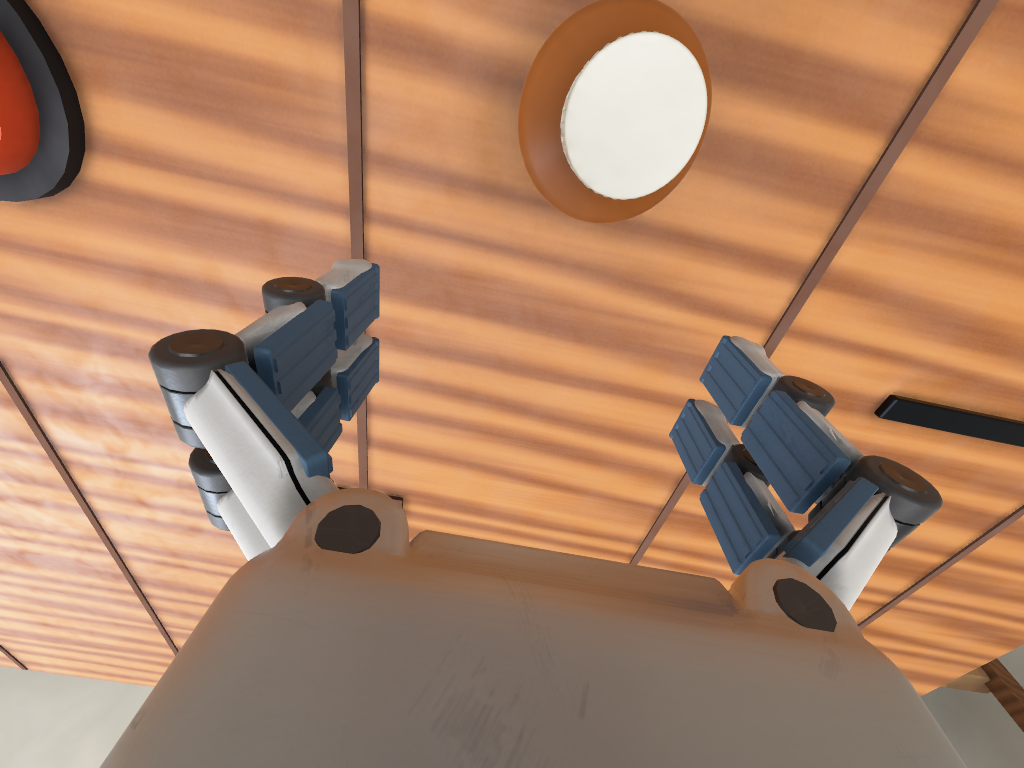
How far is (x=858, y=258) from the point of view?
0.253 meters

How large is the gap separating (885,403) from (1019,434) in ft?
0.368

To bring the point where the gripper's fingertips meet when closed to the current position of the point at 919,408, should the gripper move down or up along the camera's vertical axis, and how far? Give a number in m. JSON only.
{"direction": "down", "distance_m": 0.029}

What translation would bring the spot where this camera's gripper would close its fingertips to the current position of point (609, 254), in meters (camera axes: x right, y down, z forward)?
(0.054, -0.076, 0.112)

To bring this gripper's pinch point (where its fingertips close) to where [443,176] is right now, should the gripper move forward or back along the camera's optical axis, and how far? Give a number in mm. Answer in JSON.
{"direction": "forward", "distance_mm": 92}

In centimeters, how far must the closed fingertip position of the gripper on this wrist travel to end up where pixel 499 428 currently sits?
20.5

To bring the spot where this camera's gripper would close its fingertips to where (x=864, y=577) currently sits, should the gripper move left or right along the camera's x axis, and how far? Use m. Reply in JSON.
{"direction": "right", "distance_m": 0.051}

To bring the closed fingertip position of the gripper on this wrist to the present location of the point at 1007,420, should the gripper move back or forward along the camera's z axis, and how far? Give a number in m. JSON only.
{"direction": "forward", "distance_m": 0.159}

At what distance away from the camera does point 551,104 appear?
0.443 feet

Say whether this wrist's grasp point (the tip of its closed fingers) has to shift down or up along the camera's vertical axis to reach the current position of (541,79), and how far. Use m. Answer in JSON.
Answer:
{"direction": "up", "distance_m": 0.094}

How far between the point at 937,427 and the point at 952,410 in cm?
1.7

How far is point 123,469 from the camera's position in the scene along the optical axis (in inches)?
15.86

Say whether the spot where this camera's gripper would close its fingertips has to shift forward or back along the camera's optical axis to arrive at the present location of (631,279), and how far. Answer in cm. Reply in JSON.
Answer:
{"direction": "forward", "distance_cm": 12.0}

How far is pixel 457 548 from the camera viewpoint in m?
0.055

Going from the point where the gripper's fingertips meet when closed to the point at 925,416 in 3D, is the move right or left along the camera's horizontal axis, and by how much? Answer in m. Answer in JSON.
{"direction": "right", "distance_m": 0.311}

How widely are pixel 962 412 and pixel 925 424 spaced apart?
0.96 inches

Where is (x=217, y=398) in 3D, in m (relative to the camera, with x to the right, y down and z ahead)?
(-0.053, 0.003, 0.070)

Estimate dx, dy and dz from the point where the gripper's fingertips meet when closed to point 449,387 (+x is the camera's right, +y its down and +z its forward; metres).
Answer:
(-0.062, 0.013, 0.177)

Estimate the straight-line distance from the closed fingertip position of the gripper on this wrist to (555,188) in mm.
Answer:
66

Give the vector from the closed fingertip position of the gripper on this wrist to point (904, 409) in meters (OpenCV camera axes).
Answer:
(0.293, 0.029, 0.156)
